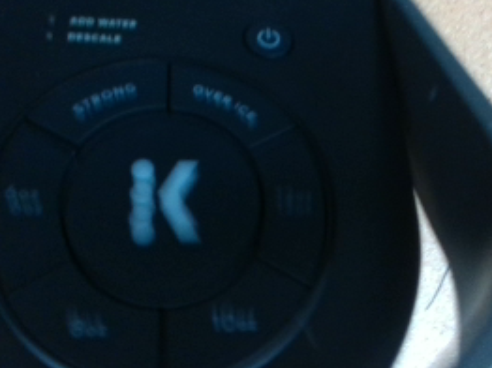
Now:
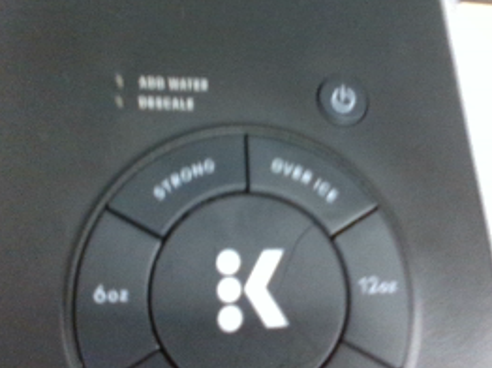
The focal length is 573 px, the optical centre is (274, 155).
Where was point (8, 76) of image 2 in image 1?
out of view
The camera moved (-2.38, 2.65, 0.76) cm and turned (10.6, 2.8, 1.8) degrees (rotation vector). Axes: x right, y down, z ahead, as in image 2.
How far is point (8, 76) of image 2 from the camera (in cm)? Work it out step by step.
In image 1: out of view, so can't triangulate
Estimated depth ≈ 11.9 cm
